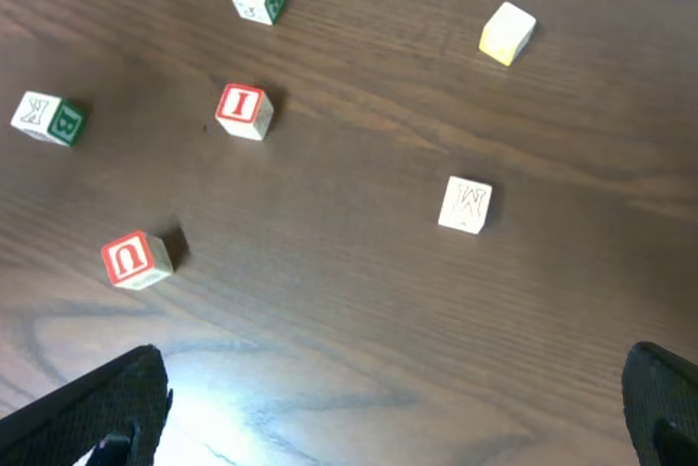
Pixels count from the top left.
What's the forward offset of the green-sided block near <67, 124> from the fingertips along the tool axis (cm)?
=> 28.8
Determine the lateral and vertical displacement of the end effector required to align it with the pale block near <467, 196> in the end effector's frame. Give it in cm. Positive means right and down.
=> (5.4, 5.7)
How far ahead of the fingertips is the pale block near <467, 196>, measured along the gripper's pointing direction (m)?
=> 0.228
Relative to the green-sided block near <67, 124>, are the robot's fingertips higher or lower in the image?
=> lower
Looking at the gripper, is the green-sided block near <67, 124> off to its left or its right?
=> left
